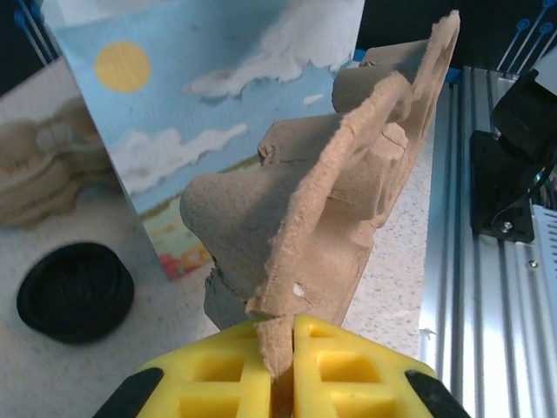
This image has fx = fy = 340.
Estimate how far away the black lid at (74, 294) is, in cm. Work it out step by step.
Actual size: about 9.4 cm
Opposite edges: (45, 256), (104, 334)
Size in the image = sqrt((104 - 45)^2 + (334 - 256)^2) = 98 px
Depth = focal length * actual size / size in the image = 340 * 9.4 / 98 = 32.6 cm
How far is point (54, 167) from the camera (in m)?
0.356
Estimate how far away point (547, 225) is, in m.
0.428
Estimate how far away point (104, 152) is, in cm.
37.0
